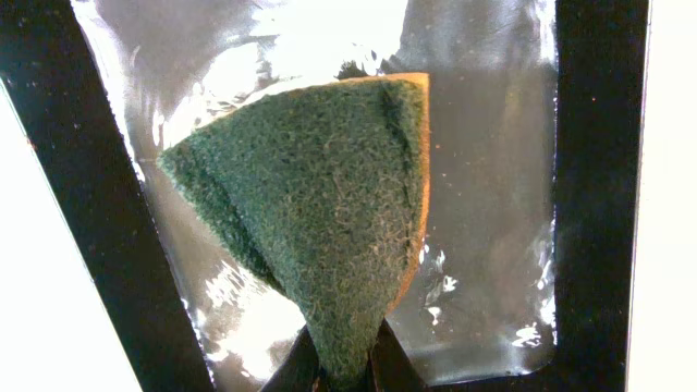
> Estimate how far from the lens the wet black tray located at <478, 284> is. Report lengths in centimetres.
16.5
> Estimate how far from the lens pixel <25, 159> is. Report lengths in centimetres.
15.2
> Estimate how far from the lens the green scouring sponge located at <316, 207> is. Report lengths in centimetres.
7.6
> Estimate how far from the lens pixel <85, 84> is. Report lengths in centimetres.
13.5
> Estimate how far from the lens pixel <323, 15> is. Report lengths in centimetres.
13.4
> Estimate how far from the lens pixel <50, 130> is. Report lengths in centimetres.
12.1
